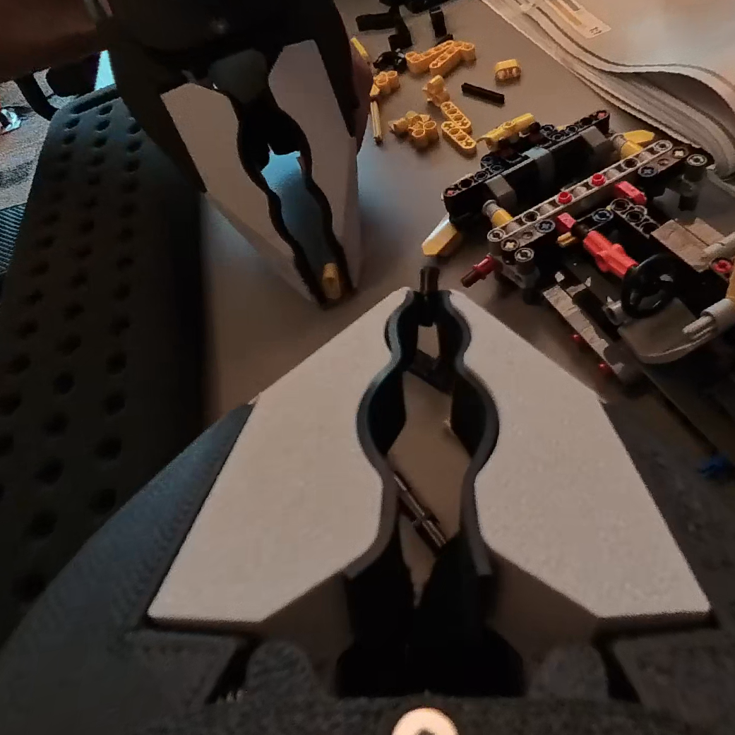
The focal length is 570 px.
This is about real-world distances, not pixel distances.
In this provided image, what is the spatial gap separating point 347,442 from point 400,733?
0.043m

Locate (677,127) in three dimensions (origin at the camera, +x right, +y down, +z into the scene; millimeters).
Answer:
(144, -111, 245)

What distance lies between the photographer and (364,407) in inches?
3.77

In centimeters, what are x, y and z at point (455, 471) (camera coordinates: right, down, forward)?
(3.2, 3.6, 19.8)

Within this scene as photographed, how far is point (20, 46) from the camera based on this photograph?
31.7 cm

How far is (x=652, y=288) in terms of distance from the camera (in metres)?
0.175

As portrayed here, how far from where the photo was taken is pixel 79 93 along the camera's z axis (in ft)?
3.945

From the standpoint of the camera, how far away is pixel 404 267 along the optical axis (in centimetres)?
26.4

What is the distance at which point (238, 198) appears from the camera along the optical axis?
24.3cm

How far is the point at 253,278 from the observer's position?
0.290 m

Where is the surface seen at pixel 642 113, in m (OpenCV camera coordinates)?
(0.139, -0.127, 0.267)

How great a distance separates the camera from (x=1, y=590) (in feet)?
0.664

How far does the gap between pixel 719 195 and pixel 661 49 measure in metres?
0.115

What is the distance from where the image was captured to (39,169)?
375 mm
